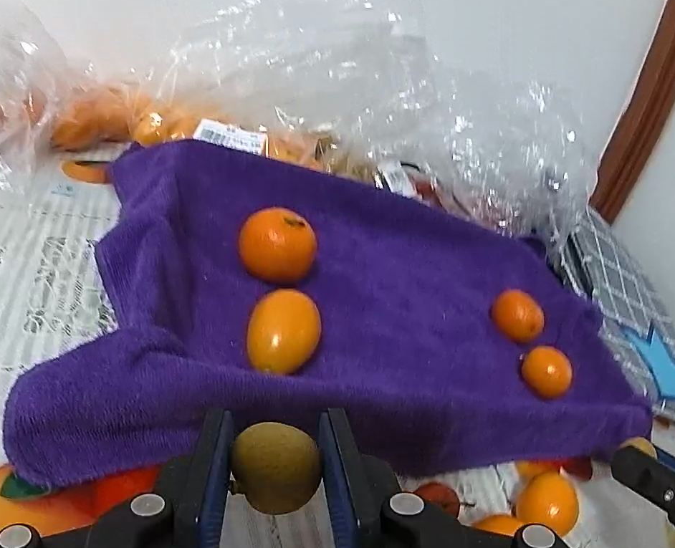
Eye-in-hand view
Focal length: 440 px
> So which is further, the brownish-green fruit at x=275, y=468 or the point at x=55, y=27?
the point at x=55, y=27
> Is it more than 1200 millimetres from the camera to the point at x=653, y=301? Yes or no?
no
> please estimate depth for the point at x=551, y=175
(in mm) Roughly is fine. Write numbers in words.
four hundred seventeen millimetres
